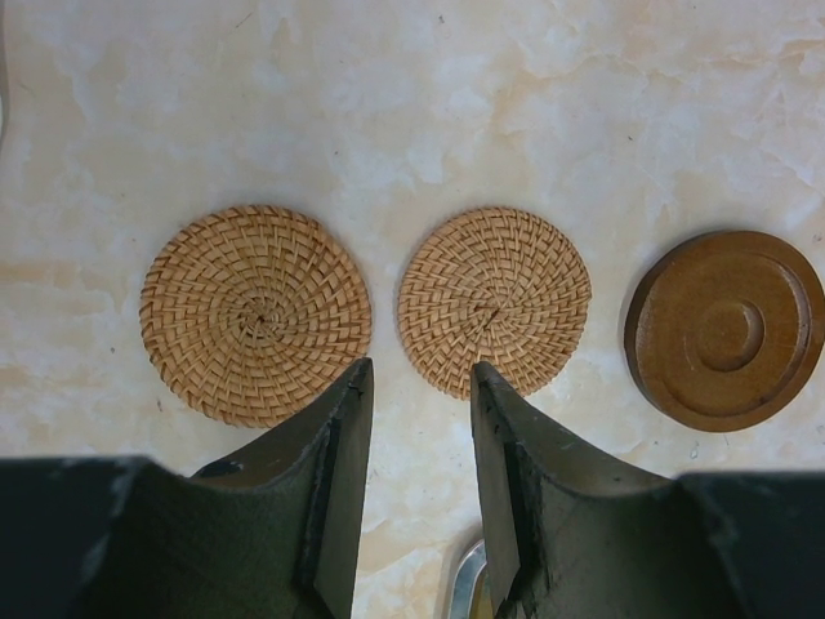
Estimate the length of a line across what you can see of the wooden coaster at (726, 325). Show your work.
Actual span ~ 10.8 cm
Edges: (725, 232), (725, 431)
Span in pixels = 431 - 232 = 199 px
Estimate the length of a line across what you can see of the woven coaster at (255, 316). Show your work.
Actual span ~ 10.6 cm
Edges: (169, 385), (332, 239)
Span in pixels = sqrt((332 - 169)**2 + (385 - 239)**2) = 219 px
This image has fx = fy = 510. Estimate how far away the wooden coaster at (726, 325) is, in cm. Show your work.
Depth = focal length * actual span / span in pixels = 510 * 10.8 / 199 = 27.7 cm
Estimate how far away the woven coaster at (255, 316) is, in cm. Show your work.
Depth = focal length * actual span / span in pixels = 510 * 10.6 / 219 = 24.7 cm
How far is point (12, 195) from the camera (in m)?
0.225
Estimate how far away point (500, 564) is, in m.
0.091
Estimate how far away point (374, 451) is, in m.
0.264
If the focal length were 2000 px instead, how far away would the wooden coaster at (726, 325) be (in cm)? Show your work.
Depth = focal length * actual span / span in pixels = 2000 * 10.8 / 199 = 108.5 cm
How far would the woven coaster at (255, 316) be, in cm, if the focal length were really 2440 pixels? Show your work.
Depth = focal length * actual span / span in pixels = 2440 * 10.6 / 219 = 118.1 cm
